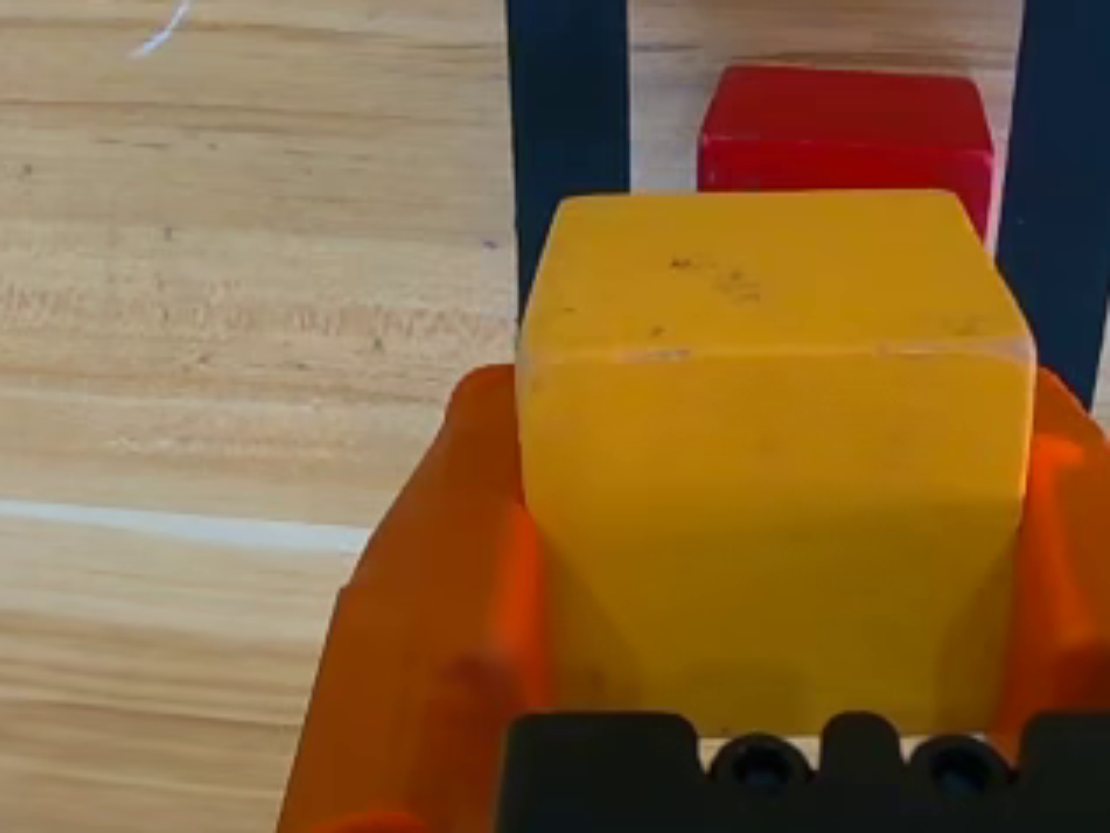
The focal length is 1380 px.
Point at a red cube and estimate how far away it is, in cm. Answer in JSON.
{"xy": [852, 131], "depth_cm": 18.5}
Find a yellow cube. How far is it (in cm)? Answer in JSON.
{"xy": [775, 435], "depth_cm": 11.5}
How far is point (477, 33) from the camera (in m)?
0.223
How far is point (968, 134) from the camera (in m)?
0.187
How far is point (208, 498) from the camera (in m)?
0.267
